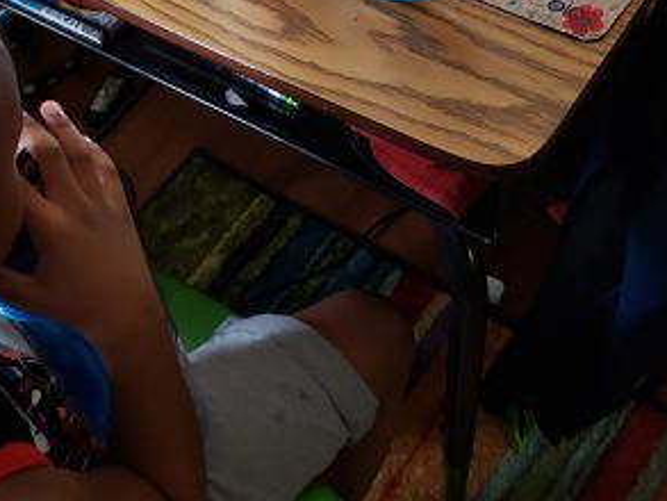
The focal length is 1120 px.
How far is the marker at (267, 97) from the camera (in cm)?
98.8
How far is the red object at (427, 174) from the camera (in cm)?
90.8
